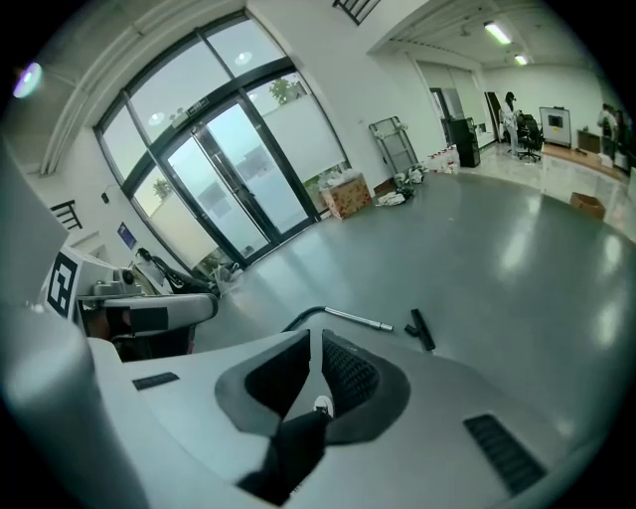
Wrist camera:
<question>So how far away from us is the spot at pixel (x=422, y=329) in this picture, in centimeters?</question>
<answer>64.4 cm</answer>
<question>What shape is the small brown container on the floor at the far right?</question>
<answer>It is box-shaped, with straight sides.</answer>
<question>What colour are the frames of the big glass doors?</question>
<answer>The frames of the big glass doors are black.</answer>
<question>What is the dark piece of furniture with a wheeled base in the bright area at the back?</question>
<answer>It is an office chair.</answer>
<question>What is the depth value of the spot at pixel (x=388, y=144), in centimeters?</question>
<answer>190.3 cm</answer>
